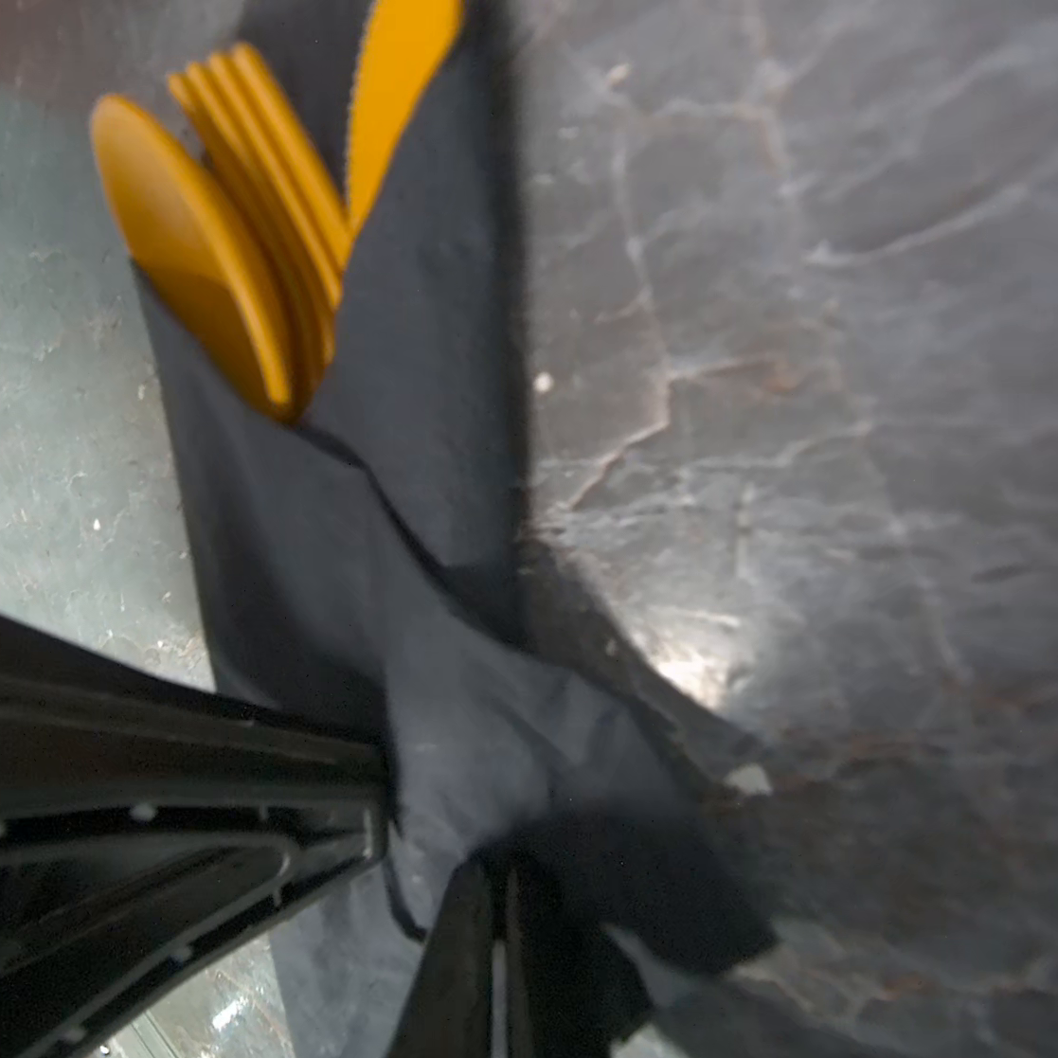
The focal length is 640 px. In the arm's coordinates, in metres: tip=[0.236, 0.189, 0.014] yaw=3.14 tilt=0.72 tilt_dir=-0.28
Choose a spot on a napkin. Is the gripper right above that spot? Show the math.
Napkin: pixel (493, 727)
Spot straight below the gripper: (516, 883)
Gap right in the picture: about 0.001 m
Gap up in the picture: about 0.029 m
Picture right, in the arm's axes = (cos(yaw), sin(yaw)) = (cos(3.14), sin(3.14)) = (-1.000, 0.002)
Picture up, in the arm's axes = (-sin(yaw), cos(yaw)) = (-0.002, -1.000)
Move = gap right * picture right + gap up * picture up = 0.001 * (-1.000, 0.002) + 0.029 * (-0.002, -1.000) = (-0.001, -0.029) m
Goal = tip + move = (0.236, 0.189) + (-0.001, -0.029) = (0.235, 0.160) m
Length of the move = sqrt((-0.001)^2 + (-0.029)^2) = 0.029 m
Lined up (within 0.02 m)? 0.029 >= 0.02, so no
